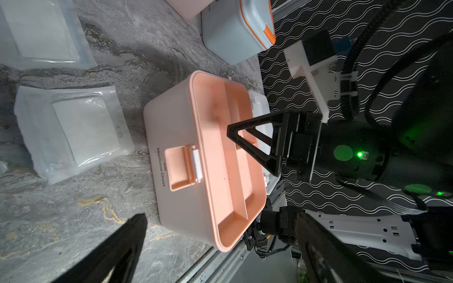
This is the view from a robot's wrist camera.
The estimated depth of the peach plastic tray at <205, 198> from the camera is 7.4 inches.
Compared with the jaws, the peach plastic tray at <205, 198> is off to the left.
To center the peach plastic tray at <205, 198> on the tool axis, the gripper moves 0.8 inches left and 2.4 inches down.
